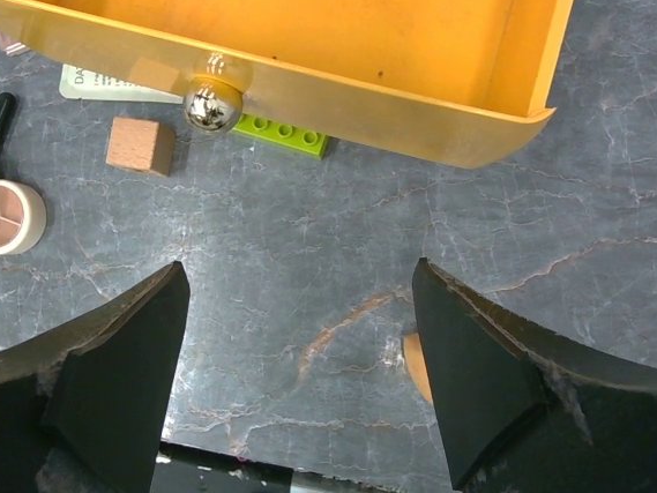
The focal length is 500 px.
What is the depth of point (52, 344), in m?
0.086
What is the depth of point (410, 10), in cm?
22.0
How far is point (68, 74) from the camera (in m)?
0.340
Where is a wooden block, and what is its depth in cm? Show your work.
Pixel: (142, 140)
Endpoints: (110, 140), (172, 151)
Apparent span = √((172 - 110)² + (151 - 140)²) = 63 px
Real span ≈ 3.8 cm
Depth = focal length · real span / apparent span = 500 · 3.8 / 63 = 30.2 cm
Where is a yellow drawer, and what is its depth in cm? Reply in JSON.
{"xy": [383, 42], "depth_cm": 22.1}
